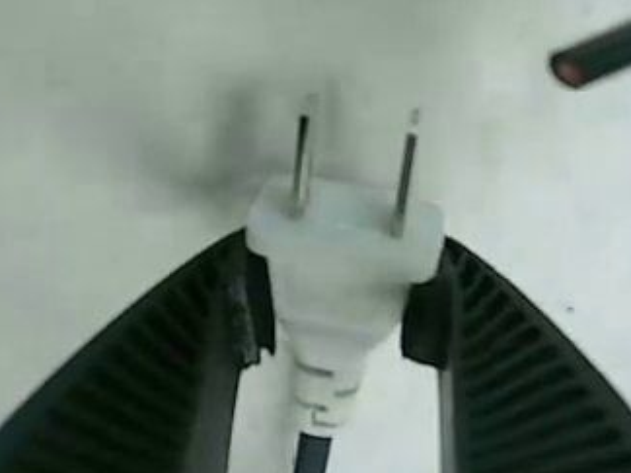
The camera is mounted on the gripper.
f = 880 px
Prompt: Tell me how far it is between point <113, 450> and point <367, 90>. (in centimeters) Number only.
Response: 5.3

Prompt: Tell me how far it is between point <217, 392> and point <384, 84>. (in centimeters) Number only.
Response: 4.4

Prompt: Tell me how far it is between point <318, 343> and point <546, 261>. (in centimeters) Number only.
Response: 3.4

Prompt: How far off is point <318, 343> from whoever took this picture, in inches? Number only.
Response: 5.0

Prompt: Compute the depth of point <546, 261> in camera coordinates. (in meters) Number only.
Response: 0.124

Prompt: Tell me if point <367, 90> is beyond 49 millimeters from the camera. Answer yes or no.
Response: yes

